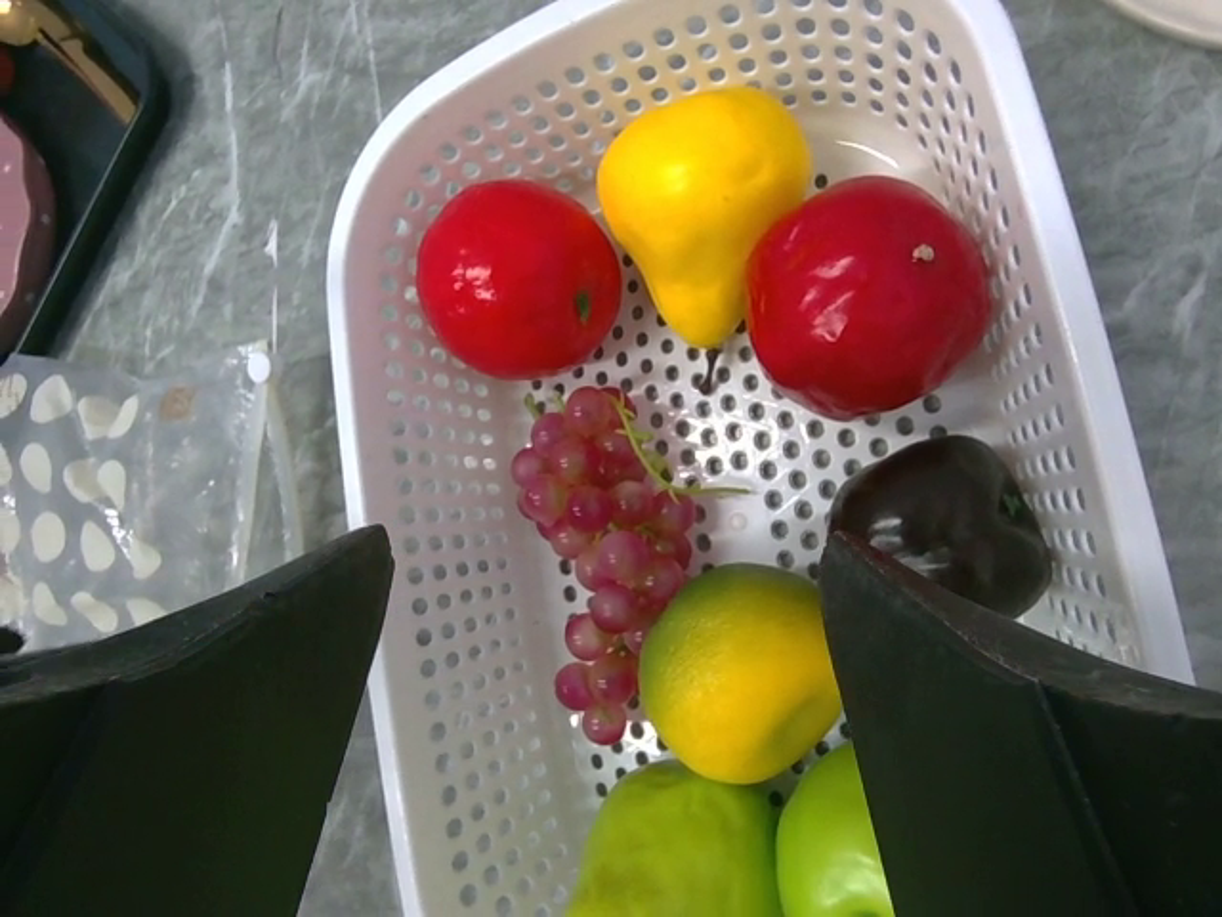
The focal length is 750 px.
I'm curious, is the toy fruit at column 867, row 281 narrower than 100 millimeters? Yes
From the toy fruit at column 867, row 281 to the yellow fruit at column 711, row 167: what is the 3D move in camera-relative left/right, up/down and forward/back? Left by 41 millimeters, up by 46 millimeters, forward by 33 millimeters
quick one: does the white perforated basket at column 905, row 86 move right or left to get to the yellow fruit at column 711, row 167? Left
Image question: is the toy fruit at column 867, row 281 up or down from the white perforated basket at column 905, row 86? Down
